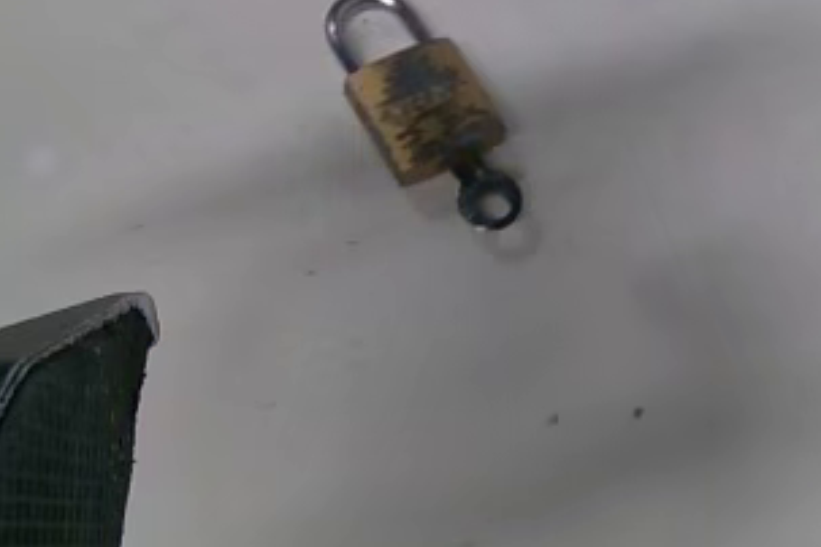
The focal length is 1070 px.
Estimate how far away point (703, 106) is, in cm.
21.3
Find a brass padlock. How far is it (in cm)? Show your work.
Location: (424, 104)
Edge pixels: (374, 142), (478, 79)
Apparent size = sqrt((478 - 374)^2 + (142 - 79)^2) = 122 px
Actual size ≈ 2.3 cm
Depth = focal length * actual size / apparent size = 1070 * 2.3 / 122 = 20.2 cm
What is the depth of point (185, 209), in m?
0.194
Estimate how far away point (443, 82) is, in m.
0.200
